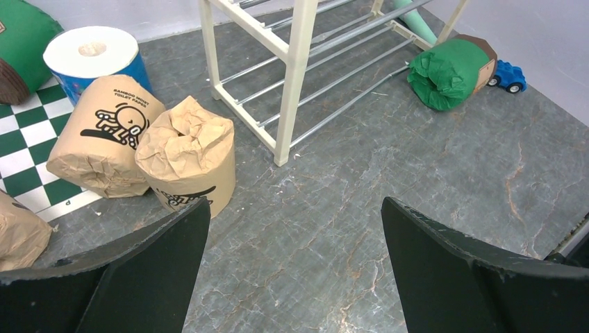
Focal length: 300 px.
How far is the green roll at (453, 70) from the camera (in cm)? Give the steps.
Real span: about 10.4 cm
Edge pixels: (435, 46), (471, 93)
Apparent span = sqrt((471 - 435)^2 + (93 - 46)^2) = 59 px
Distance from the camera = focal length * real span / apparent span = 300 * 10.4 / 59 = 52.9 cm
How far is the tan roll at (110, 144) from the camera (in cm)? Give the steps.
Real span: about 14.4 cm
Edge pixels: (91, 189), (137, 83)
Apparent span = sqrt((137 - 91)^2 + (189 - 83)^2) = 116 px
Distance from the camera = focal length * real span / apparent span = 300 * 14.4 / 116 = 37.2 cm
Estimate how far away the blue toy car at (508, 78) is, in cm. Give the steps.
Real span: about 5.2 cm
Edge pixels: (505, 89), (513, 66)
Apparent span = sqrt((513 - 505)^2 + (89 - 66)^2) = 24 px
Distance from the camera = focal length * real span / apparent span = 300 * 5.2 / 24 = 65.0 cm
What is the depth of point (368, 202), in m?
0.450
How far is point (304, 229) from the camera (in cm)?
41.3
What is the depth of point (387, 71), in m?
0.634
